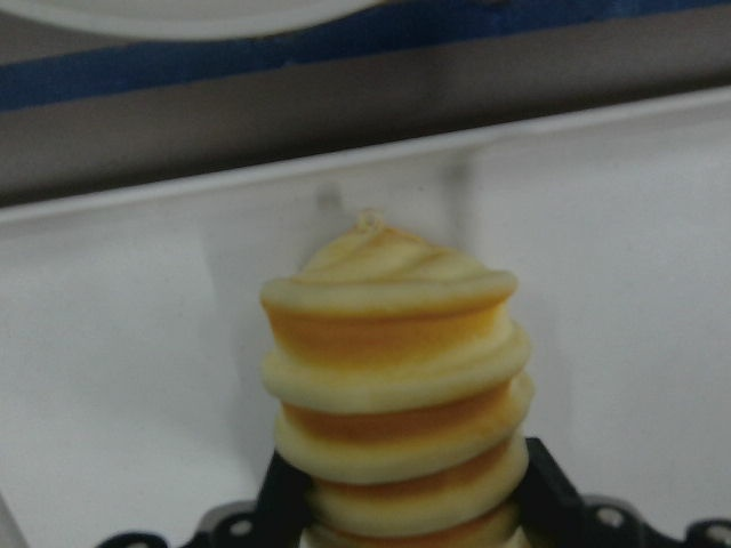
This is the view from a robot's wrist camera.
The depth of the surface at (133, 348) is 145 mm.
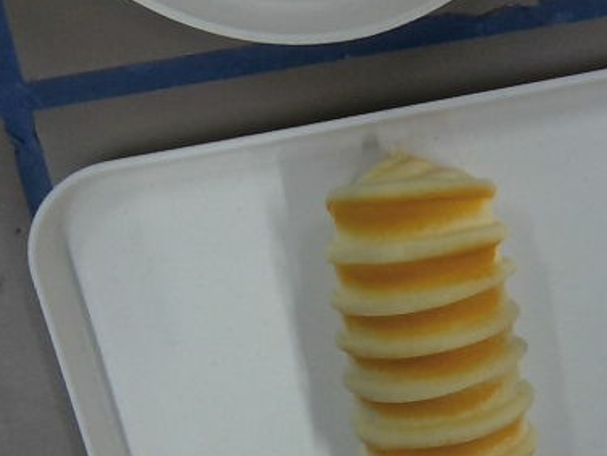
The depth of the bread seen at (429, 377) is 248 mm.
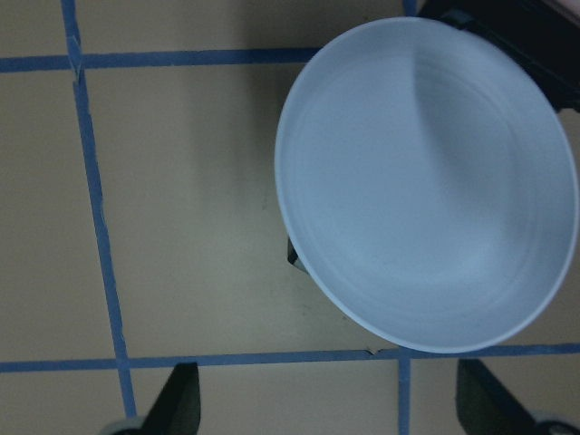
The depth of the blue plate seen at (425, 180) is 290 mm.
